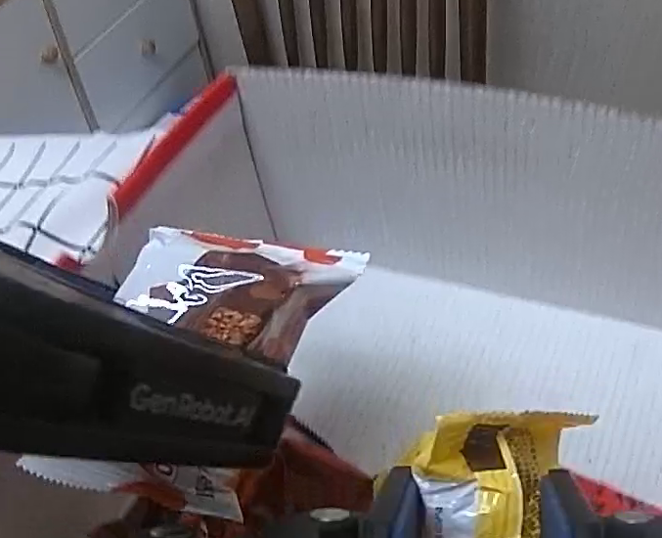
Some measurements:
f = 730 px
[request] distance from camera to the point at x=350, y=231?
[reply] Depth: 13.6 in.
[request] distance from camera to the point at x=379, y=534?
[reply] Depth: 4.0 in.
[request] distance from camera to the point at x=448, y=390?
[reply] Depth: 11.8 in.
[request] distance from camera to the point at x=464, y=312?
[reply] Depth: 12.8 in.
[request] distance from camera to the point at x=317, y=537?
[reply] Depth: 3.5 in.
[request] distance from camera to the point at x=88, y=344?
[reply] Depth: 3.8 in.
